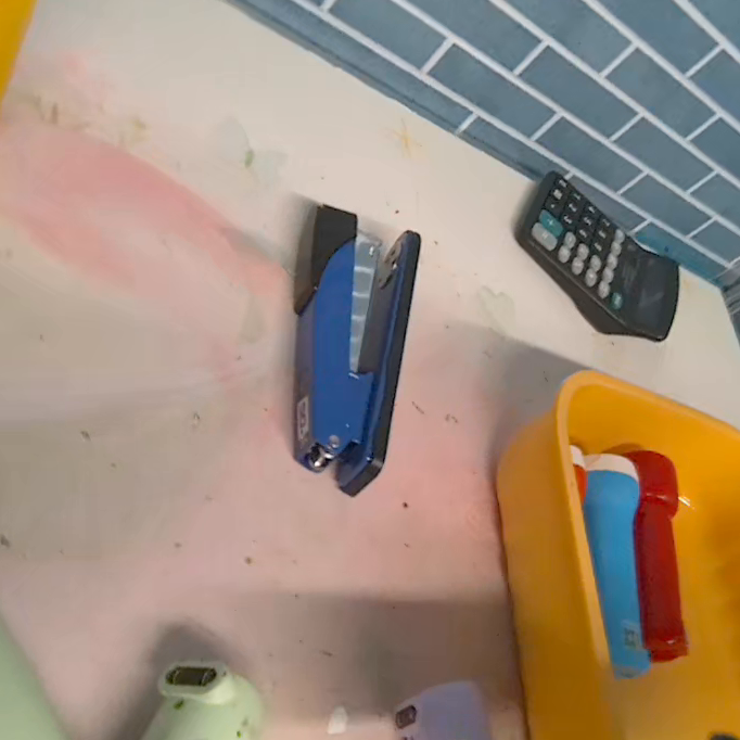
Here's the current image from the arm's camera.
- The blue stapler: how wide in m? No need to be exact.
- Approximately 0.05 metres.
